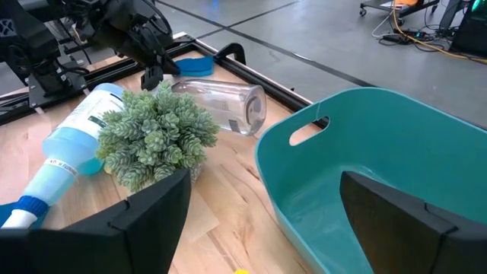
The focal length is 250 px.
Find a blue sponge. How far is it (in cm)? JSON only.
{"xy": [195, 67], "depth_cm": 62.2}
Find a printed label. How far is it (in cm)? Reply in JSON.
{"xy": [53, 162], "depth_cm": 34.9}
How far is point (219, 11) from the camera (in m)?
3.924
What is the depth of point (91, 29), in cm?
44.9
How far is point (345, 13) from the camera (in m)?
3.194
